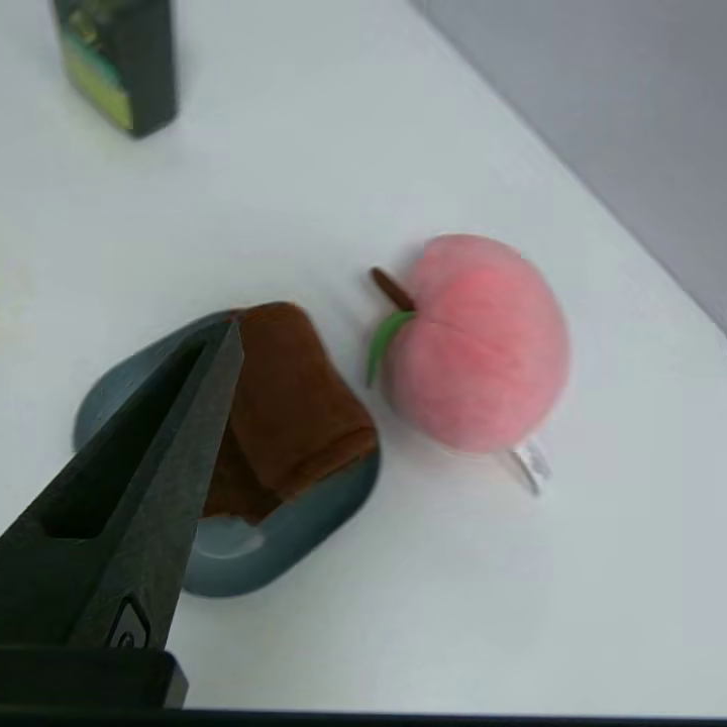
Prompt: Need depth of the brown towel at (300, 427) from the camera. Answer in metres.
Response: 0.292 m

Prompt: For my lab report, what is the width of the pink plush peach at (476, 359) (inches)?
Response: 3.5 in

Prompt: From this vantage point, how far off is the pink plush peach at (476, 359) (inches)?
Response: 12.9 in

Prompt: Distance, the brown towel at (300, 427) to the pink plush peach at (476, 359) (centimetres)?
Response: 9.3 cm

